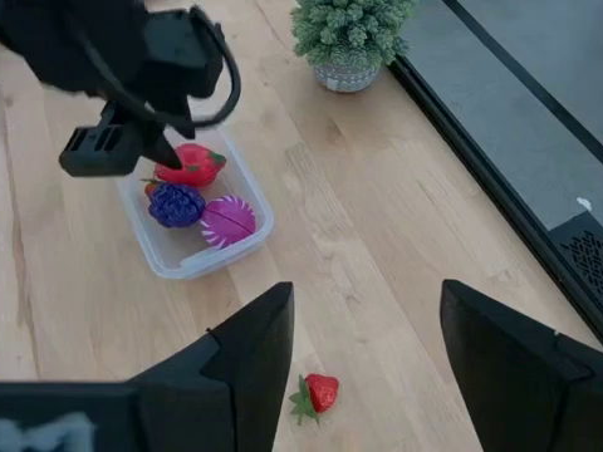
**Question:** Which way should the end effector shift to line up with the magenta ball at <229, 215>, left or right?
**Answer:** Left.

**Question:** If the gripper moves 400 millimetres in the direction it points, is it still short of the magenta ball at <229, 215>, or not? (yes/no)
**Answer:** No.

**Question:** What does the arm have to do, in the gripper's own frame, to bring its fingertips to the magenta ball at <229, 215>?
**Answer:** 106 millimetres to the left, then 70 millimetres down, then 278 millimetres forward.

